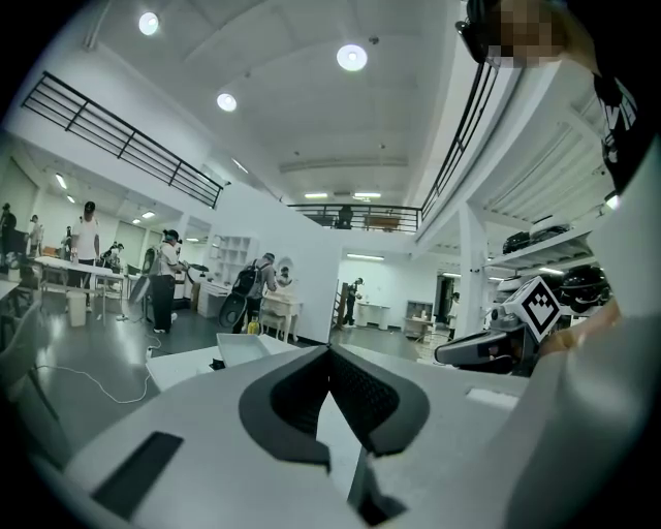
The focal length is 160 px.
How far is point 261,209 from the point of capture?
3471 mm

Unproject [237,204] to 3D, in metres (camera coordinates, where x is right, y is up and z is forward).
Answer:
(-2.503, 1.709, 3.715)

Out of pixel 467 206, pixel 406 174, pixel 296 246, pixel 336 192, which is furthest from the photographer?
pixel 336 192

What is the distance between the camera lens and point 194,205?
336.0cm

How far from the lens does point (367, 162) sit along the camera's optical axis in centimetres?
535.5

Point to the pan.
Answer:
[248,349]

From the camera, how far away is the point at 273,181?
257.83 inches

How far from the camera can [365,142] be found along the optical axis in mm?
4449

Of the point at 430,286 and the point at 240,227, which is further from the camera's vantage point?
the point at 430,286

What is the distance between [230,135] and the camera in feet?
12.703

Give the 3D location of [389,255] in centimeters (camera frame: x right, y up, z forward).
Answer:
(203.9, 38.2, 507.8)

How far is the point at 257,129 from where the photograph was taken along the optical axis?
4.161 meters

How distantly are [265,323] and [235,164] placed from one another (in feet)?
21.004

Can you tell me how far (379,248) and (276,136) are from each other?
5.388 meters

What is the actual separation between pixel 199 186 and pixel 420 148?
6.598 metres

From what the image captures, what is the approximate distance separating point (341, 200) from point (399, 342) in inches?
259.45

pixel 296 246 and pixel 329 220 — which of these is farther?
pixel 329 220

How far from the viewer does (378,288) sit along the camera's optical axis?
16.380ft
